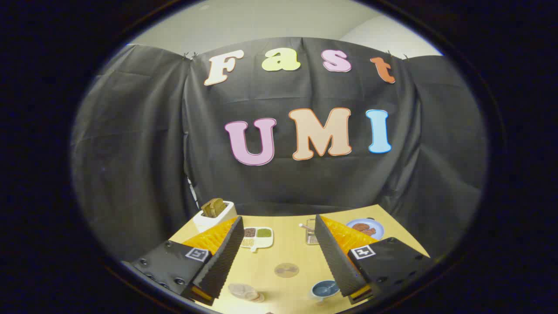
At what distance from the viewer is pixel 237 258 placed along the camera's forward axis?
15.96 inches

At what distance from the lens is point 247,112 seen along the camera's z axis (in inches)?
28.62

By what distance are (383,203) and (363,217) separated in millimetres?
316

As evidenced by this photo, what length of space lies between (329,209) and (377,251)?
2.790 ft

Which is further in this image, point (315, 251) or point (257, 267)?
point (315, 251)

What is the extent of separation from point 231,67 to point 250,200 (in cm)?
97.5

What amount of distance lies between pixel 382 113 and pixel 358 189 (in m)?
0.56

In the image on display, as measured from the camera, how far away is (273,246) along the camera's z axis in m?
0.49

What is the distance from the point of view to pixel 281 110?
710mm

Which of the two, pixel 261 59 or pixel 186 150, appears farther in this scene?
pixel 186 150

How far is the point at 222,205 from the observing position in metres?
0.56

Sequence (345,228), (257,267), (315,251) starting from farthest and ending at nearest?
(315,251) → (257,267) → (345,228)

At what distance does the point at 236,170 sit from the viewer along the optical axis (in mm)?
816

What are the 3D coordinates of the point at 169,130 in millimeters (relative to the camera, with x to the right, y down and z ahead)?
(-703, -229, 662)

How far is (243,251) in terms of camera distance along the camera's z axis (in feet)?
1.47

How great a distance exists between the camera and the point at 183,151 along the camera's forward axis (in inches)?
30.53

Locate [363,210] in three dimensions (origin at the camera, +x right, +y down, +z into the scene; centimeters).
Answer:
(44.9, 30.5, 66.5)
